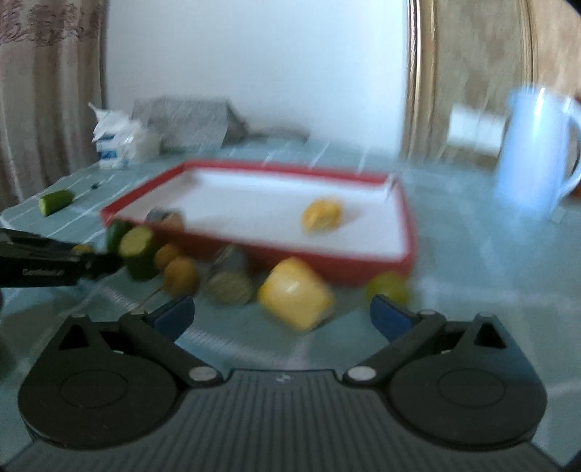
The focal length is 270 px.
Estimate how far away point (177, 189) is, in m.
0.387
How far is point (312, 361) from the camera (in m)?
0.153
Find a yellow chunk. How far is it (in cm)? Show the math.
Pixel: (293, 292)
Endpoints: (270, 273), (325, 318)
Size in pixels = √((325 − 270)² + (318 − 273)²) = 71 px
Physical size ≈ 4.8 cm
Distance = focal length × physical size / size in pixels = 270 × 4.8 / 71 = 18.3 cm
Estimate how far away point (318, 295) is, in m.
0.170
